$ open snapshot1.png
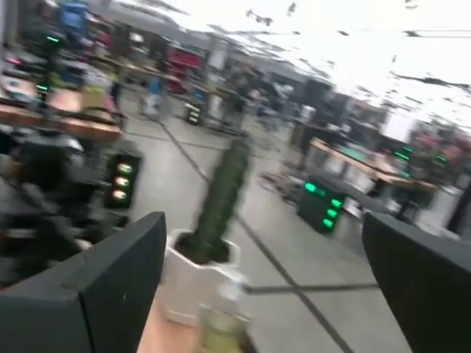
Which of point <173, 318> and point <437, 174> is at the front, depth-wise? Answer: point <173, 318>
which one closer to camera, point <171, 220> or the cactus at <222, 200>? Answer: the cactus at <222, 200>
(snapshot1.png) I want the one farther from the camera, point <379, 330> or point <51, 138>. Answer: point <379, 330>
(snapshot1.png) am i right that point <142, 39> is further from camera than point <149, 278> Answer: yes
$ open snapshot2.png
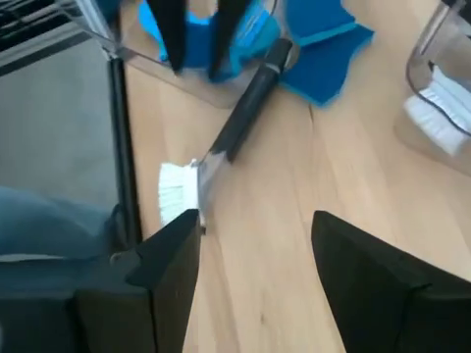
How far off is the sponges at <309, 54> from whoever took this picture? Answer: 0.4 m
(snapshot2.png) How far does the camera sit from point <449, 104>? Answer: 0.3 m
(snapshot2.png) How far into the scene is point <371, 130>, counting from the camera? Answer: 0.3 m
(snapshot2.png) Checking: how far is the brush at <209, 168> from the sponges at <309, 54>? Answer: 0.2 m
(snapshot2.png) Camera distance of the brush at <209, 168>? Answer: 0.4 m
